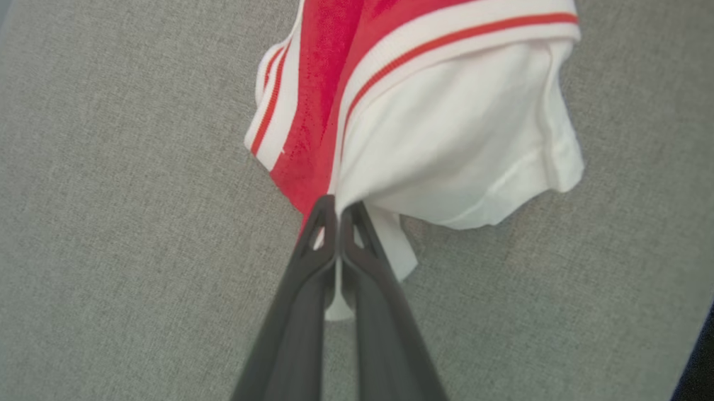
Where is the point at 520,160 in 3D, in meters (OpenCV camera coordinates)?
(0.059, -0.015, 0.130)

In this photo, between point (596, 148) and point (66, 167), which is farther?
point (66, 167)

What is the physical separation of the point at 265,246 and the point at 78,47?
17.7 cm

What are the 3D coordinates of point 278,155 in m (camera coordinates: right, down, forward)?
(-0.033, -0.019, 0.143)

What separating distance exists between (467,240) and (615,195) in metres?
0.068

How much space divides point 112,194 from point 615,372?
270 millimetres

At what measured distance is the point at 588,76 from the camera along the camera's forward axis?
16.1cm

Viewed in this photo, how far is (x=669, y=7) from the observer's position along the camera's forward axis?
160 mm

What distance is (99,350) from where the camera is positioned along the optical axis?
0.601 ft

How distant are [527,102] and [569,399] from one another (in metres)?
0.139

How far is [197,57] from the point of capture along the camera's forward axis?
0.177 metres

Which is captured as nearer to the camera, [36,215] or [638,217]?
[638,217]

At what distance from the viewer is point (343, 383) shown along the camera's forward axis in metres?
0.168

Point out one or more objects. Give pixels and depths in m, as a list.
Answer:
- loose white panel (465, 148): 0.119 m

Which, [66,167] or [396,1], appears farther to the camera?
[66,167]

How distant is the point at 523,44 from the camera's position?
0.111 m

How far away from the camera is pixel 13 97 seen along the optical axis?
0.204m

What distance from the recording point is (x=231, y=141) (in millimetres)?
174
